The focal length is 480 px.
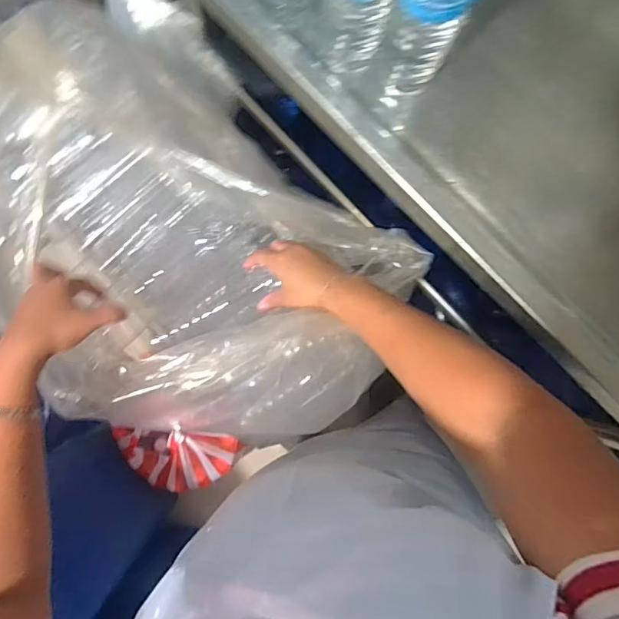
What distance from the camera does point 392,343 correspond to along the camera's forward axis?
0.452m

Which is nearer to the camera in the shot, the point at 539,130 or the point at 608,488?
the point at 608,488

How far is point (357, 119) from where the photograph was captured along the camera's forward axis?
0.521 m

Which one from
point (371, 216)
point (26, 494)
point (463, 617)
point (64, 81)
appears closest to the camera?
point (463, 617)

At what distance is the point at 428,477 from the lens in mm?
568

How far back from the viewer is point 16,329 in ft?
1.345

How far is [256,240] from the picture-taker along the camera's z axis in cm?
70.1

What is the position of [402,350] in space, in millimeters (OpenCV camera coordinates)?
(80, 37, 444)

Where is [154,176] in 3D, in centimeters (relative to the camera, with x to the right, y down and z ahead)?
(-20.1, -17.2, 58.9)

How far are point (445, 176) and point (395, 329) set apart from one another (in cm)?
18.5

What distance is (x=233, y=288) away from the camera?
27.63 inches

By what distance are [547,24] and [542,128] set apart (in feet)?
0.355

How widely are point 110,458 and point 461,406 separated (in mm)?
1120

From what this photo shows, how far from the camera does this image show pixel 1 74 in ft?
1.559

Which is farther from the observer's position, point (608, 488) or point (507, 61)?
point (507, 61)

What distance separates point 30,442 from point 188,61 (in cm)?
71.1

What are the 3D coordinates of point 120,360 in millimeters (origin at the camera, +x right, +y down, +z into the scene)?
(-253, 68, 605)

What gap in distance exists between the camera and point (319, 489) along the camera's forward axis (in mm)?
396

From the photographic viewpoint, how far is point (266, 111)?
2.760 ft

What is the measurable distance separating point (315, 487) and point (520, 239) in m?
0.325

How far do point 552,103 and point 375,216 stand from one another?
1.030 feet

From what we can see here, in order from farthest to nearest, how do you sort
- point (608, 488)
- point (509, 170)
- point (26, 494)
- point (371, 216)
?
1. point (371, 216)
2. point (509, 170)
3. point (26, 494)
4. point (608, 488)

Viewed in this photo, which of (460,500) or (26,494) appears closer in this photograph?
(26,494)
